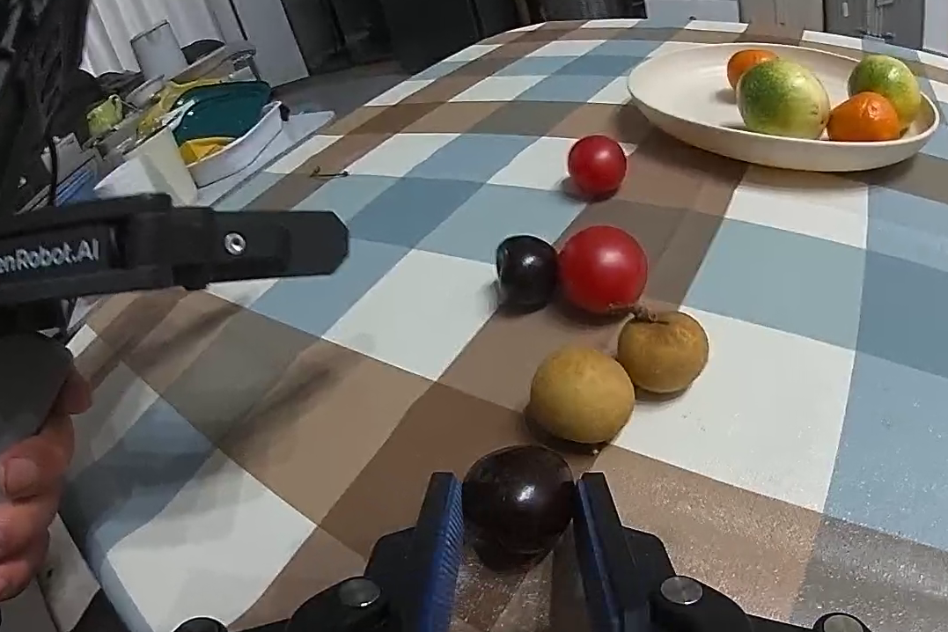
Consider the orange seen at (869, 116). Is the plate seen at (683, 92) to its right or its left in the image? Left
From what you can see, is the red tomato seen at (600, 263) too wide to fit between fingers opened to 1.8 centimetres? Answer yes or no. Yes
in this photo, which way does the red tomato seen at (600, 263) have to slide to end up at the orange seen at (869, 116): right or left? Right
